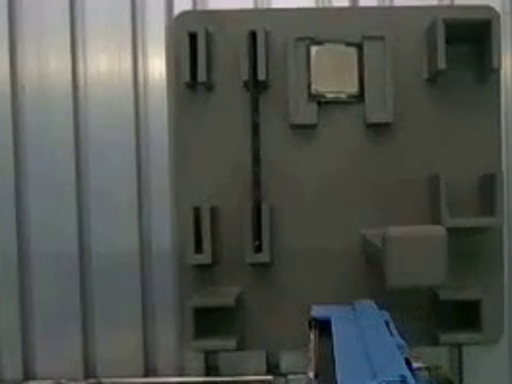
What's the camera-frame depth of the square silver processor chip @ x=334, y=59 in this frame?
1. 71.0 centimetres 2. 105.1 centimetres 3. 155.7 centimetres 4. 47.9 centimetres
4

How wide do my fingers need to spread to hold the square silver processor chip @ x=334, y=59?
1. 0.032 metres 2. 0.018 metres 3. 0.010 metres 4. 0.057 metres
1

